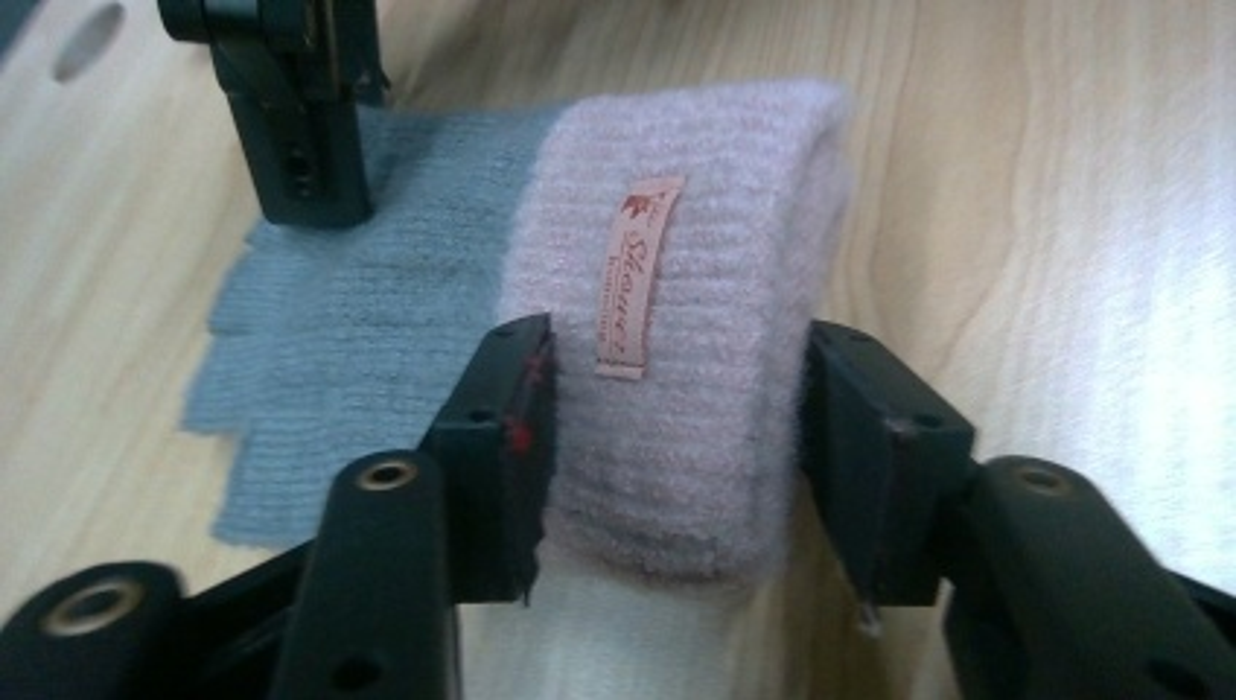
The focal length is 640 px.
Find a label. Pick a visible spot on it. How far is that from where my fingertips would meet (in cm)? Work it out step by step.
Where the fingertips would meet: pixel (672, 392), depth ≈ 11.4 cm
Label: pixel (634, 278), depth ≈ 9.6 cm
Ahead = object depth - fingertip depth = 9.6 - 11.4 = -1.8 cm
Right of the fingertips ≈ -0.7 cm
Down from the fingertips ≈ -1.8 cm
Straight-line distance = √(ahead² + right² + down²) = √((-1.8)² + (-0.7)² + (-1.8)²) = 2.6 cm
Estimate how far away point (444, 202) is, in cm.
15.3
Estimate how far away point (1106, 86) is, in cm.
11.4
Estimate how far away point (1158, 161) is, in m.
0.106
